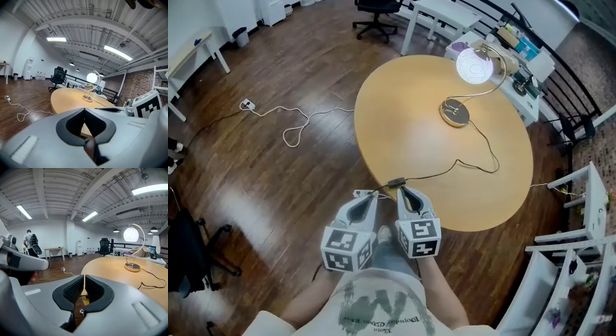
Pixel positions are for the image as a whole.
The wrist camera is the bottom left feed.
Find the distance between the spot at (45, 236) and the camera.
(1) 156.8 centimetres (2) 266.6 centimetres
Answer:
(2)
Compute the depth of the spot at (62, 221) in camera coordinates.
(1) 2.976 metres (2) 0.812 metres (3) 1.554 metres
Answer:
(1)
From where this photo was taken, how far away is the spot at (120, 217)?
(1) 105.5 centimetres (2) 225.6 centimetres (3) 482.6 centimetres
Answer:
(2)
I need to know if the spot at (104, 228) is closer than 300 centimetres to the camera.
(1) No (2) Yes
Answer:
(1)
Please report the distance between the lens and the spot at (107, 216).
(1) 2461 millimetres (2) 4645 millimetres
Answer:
(1)
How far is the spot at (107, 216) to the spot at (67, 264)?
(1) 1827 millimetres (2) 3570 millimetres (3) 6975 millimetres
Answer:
(2)
